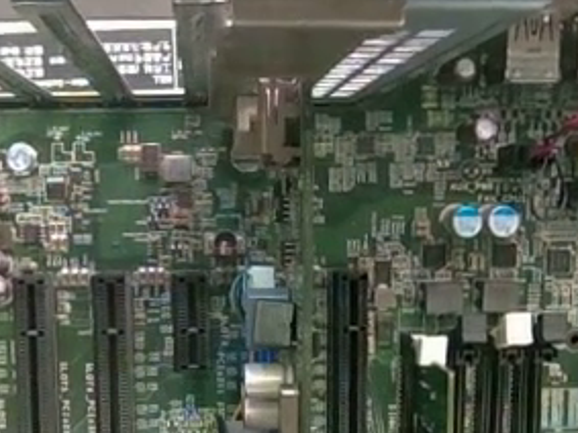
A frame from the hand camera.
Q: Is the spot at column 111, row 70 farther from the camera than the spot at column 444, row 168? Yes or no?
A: No.
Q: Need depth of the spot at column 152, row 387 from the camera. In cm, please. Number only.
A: 20.9
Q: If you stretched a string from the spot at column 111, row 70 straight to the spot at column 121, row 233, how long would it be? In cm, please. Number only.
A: 5.7
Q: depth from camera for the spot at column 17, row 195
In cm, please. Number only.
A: 20.5
